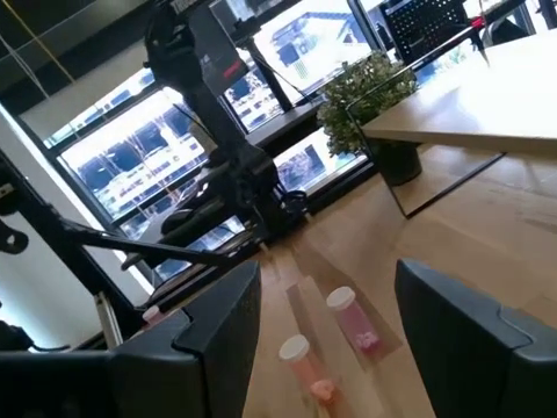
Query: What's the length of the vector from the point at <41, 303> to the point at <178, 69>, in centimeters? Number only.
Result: 329.7
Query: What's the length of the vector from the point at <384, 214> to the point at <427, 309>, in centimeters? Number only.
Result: 52.7
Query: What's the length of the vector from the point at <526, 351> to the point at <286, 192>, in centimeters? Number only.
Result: 74.6
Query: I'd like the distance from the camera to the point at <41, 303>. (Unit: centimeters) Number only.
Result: 323.2
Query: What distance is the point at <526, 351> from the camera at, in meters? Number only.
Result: 0.056
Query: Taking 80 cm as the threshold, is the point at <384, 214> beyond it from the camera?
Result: No.
